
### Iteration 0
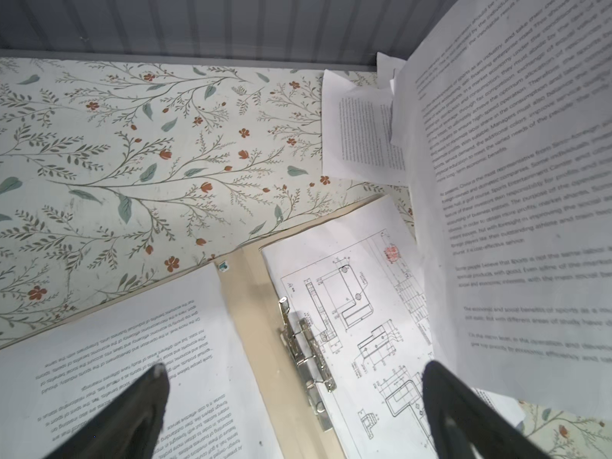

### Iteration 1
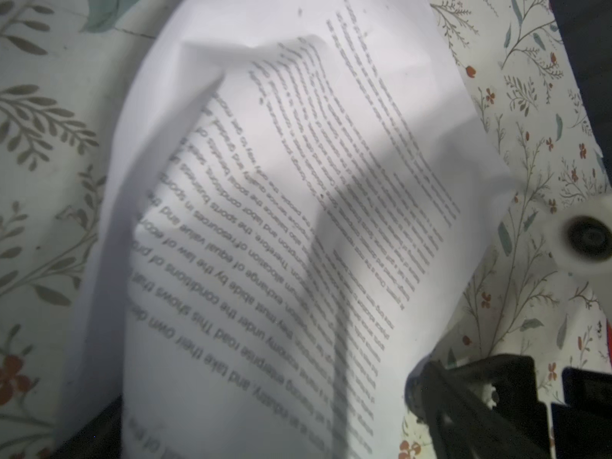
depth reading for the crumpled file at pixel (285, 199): 0.110 m
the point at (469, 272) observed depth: 0.181 m
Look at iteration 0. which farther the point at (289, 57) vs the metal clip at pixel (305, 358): the point at (289, 57)
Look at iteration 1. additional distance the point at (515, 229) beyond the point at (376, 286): 0.074 m
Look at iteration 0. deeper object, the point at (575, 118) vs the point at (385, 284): the point at (385, 284)
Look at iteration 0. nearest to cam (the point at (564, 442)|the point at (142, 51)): the point at (564, 442)
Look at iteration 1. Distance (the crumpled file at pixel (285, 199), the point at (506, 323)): 0.197 m
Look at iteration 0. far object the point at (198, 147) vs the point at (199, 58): the point at (199, 58)
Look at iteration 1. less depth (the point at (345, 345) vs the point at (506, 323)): the point at (345, 345)
